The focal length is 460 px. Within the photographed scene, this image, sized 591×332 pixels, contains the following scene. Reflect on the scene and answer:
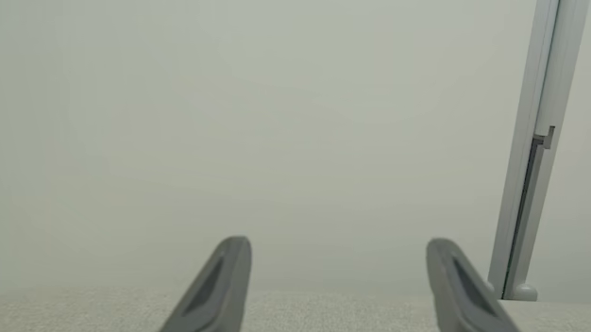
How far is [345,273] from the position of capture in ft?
2.52

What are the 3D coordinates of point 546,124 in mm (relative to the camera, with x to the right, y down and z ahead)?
(376, -66, 663)

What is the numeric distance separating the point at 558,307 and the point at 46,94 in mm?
770

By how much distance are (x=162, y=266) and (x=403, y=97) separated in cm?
49.3

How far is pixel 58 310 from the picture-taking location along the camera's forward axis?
45.4cm

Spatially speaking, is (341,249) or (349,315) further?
(341,249)

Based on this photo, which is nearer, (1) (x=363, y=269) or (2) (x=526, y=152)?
(2) (x=526, y=152)

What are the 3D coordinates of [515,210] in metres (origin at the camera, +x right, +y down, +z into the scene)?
(0.353, 0.070, 0.703)

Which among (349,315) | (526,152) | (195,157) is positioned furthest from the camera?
(195,157)

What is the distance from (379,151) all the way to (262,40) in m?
0.23

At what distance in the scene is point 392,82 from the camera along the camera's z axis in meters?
0.68

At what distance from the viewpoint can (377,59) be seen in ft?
2.22

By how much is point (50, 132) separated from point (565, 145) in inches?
31.47

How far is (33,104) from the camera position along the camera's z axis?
774mm

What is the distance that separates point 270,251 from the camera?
777mm

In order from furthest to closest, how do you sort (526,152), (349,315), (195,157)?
(195,157), (526,152), (349,315)

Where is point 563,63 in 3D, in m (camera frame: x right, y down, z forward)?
(0.384, -0.149, 0.638)

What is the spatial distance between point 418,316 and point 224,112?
444 millimetres

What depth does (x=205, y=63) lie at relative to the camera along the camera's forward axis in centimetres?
71.7

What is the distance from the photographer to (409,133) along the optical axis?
2.280 ft

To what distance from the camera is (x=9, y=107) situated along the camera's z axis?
0.78 metres

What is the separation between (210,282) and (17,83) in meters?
0.80

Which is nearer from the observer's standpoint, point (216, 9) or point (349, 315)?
point (349, 315)
